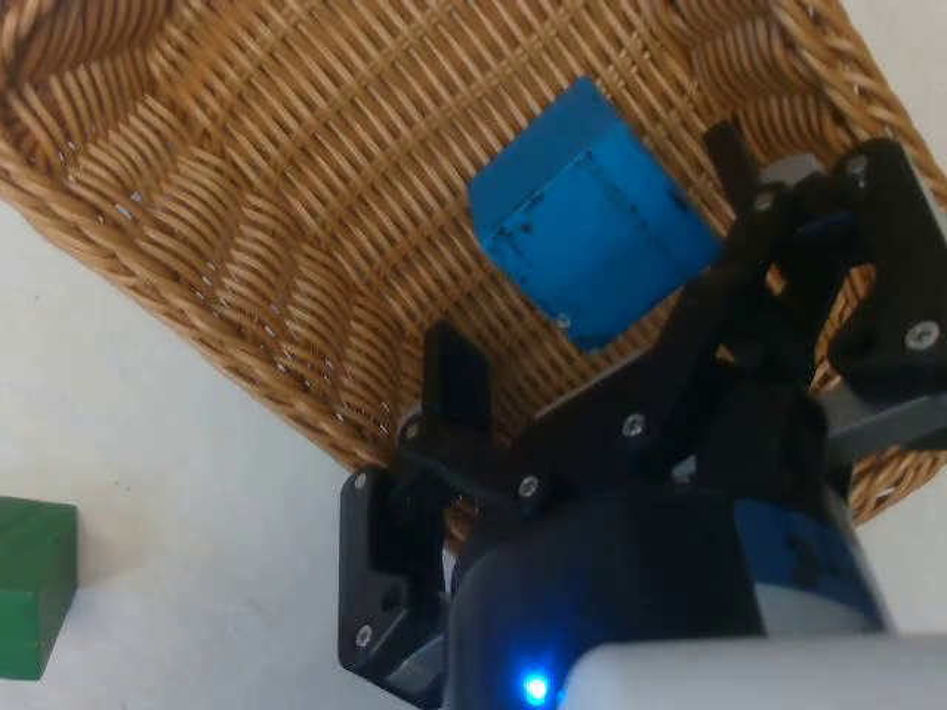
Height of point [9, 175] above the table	6.6 centimeters
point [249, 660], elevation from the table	0.0 centimeters
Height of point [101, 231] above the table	6.5 centimeters
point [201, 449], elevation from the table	0.0 centimeters
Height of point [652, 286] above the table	6.7 centimeters
